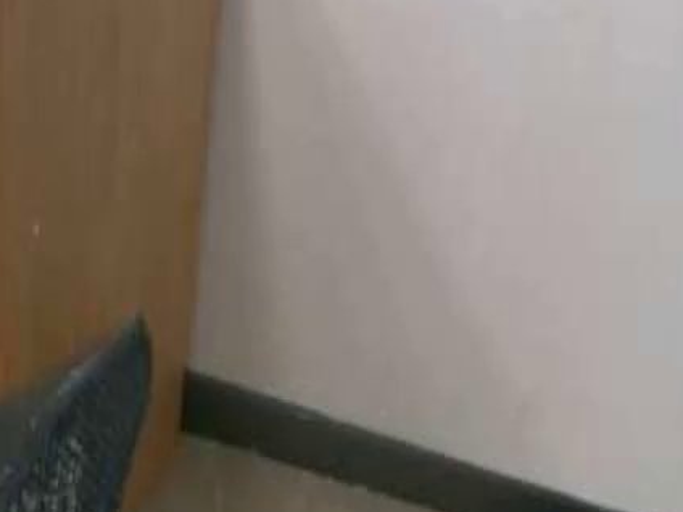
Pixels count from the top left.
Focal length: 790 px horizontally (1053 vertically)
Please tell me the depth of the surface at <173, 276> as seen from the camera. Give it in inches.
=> Depth: 28.1 inches.
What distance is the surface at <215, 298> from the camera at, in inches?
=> Maybe 31.3 inches.
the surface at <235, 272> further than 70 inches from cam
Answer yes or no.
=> No
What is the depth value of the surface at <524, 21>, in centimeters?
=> 67.4 centimeters.
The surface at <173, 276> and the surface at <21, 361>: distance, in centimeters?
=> Approximately 25.2 centimeters.
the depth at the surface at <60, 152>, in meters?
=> Roughly 0.470 meters from the viewpoint.
